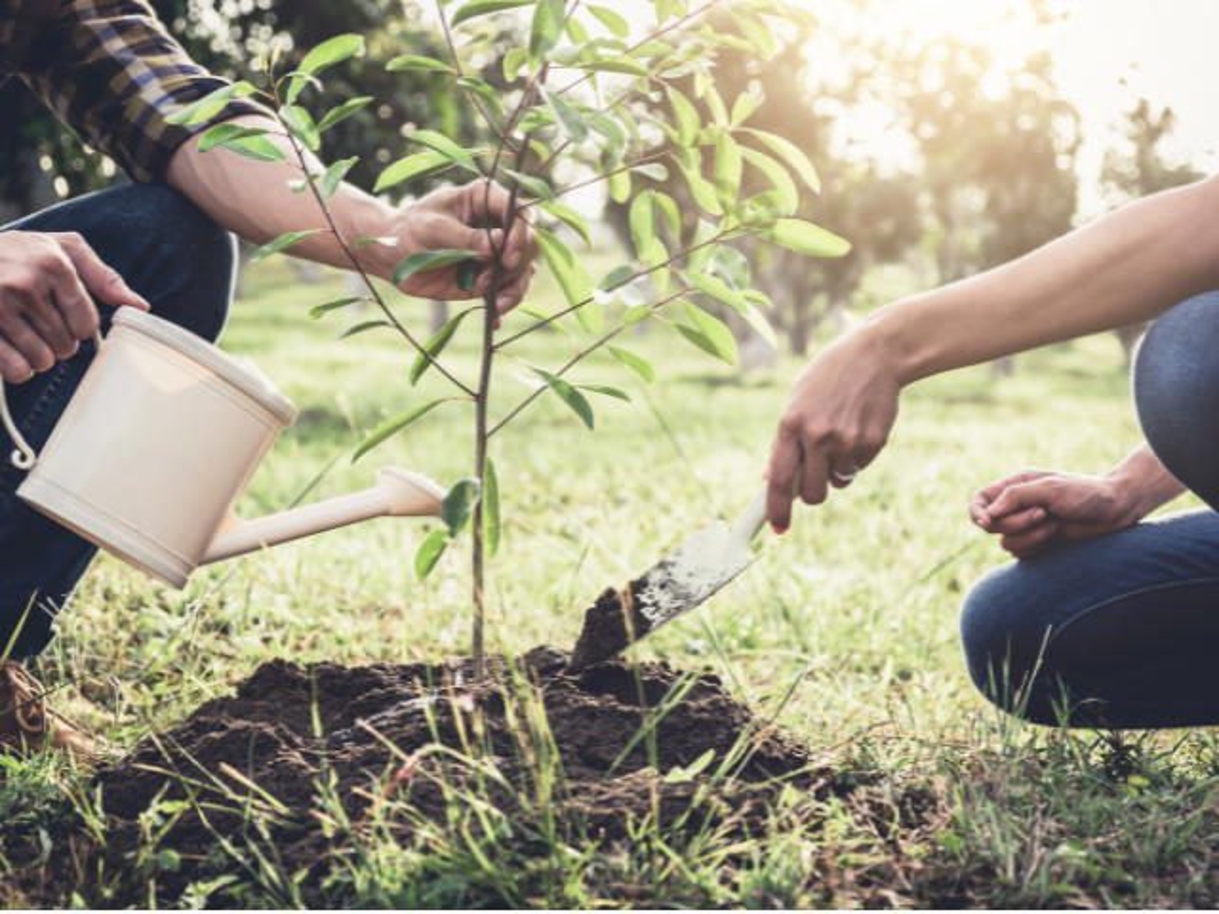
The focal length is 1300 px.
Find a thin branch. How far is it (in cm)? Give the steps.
Pixel: (364, 273)
Edge pixels: (288, 138), (467, 395)
Apparent span = √((467 - 288)² + (395 - 138)²) = 313 px
Physical span ≈ 24.3 cm
Distance from the camera = focal length × physical span / apparent span = 1300 × 24.3 / 313 = 100.9 cm
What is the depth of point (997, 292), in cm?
98.3
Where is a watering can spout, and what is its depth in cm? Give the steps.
Pixel: (330, 515)
Edge pixels: (204, 553), (439, 486)
Apparent span = √((439 - 204)² + (553 - 486)²) = 244 px
Physical span ≈ 19.3 cm
Distance from the camera = focal length × physical span / apparent span = 1300 × 19.3 / 244 = 102.8 cm
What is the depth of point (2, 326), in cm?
97.9
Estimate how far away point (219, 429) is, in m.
1.00
